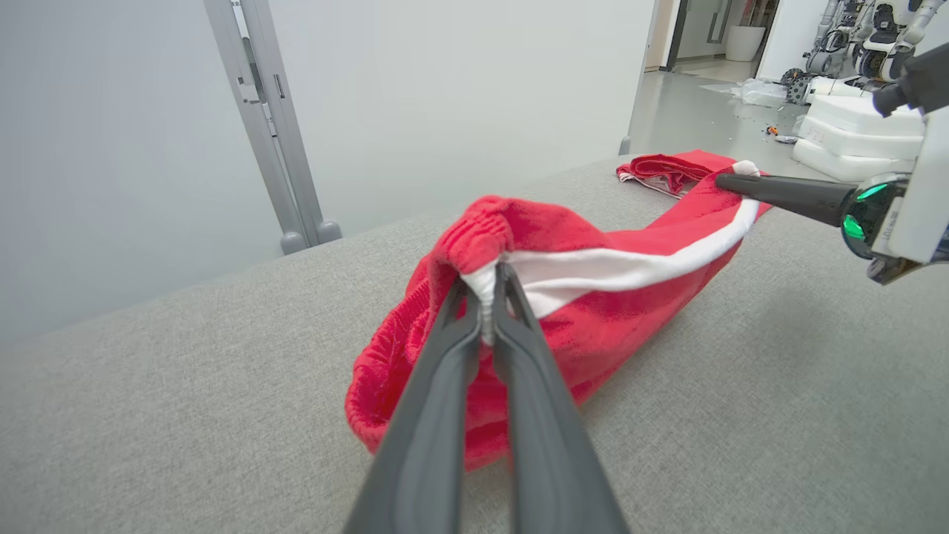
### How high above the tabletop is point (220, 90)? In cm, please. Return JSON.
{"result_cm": 11.0}

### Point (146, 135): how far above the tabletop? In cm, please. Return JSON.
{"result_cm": 6.5}

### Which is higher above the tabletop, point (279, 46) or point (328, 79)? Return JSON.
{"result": "point (279, 46)"}

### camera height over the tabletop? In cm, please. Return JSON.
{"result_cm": 20.2}

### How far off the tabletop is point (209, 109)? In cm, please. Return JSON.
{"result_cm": 8.7}

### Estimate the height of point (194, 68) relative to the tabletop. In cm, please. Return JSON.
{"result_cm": 14.2}

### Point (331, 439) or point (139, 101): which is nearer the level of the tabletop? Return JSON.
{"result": "point (331, 439)"}

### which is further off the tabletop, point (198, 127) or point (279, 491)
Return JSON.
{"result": "point (198, 127)"}

